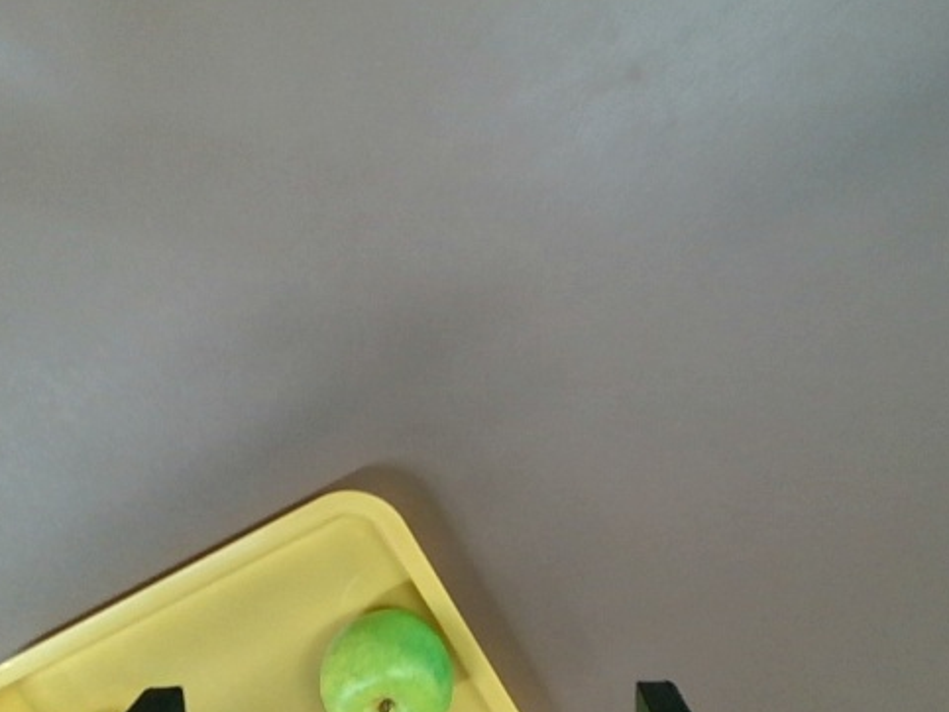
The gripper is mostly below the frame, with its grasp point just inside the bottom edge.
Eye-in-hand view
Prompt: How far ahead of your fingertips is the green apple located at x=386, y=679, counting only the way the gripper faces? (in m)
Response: The green apple located at x=386, y=679 is 0.270 m ahead.

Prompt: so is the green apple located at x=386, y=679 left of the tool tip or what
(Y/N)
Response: Y

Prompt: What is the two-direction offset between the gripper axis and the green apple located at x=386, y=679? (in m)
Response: Move the gripper 0.031 m to the left and 0.124 m down.

